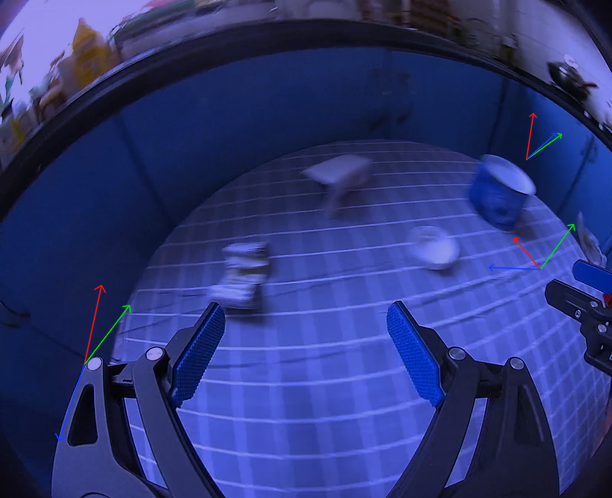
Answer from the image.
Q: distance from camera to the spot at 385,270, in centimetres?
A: Somewhere near 17.8 cm.
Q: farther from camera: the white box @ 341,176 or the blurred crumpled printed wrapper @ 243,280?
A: I'd go with the white box.
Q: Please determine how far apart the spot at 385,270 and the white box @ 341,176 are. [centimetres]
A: Somewhere around 9.0 cm.
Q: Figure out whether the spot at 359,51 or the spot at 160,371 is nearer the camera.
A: The spot at 160,371 is in front.
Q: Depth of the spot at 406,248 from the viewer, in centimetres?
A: It's about 18.9 cm away.
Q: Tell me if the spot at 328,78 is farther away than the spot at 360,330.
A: Yes.
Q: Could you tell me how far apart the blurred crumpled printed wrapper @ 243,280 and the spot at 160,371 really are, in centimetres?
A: It comes to 11.4 cm.
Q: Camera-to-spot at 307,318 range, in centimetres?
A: Somewhere near 16.0 cm.
